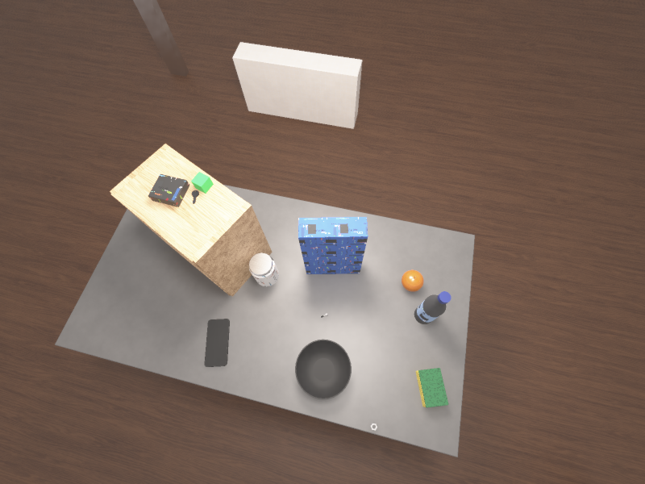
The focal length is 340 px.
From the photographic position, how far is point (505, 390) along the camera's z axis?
1.647 metres

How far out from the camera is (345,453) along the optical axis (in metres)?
1.561

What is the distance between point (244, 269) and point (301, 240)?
0.948 ft

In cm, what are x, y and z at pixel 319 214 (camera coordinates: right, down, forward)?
(-1.0, -10.2, 125.1)

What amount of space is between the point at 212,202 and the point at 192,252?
14.5cm

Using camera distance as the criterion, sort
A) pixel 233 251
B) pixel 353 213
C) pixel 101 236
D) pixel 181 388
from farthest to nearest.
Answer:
pixel 101 236 > pixel 181 388 > pixel 353 213 > pixel 233 251

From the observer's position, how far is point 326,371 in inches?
40.60

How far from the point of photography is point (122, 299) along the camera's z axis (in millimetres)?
1144

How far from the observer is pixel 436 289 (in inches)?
44.34

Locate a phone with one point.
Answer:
(217, 343)

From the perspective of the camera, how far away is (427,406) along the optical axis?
953 mm

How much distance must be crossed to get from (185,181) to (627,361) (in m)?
2.160

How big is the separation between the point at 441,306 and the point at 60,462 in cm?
187.9

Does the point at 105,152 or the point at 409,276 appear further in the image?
the point at 105,152

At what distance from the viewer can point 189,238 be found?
860 millimetres

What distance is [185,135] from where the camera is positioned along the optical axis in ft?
7.648

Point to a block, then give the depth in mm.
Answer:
[202, 182], 884 mm

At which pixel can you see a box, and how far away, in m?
[168, 190], 0.887 m

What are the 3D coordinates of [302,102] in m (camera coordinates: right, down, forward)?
(-0.127, -0.902, 2.198)

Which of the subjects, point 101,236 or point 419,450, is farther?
point 101,236
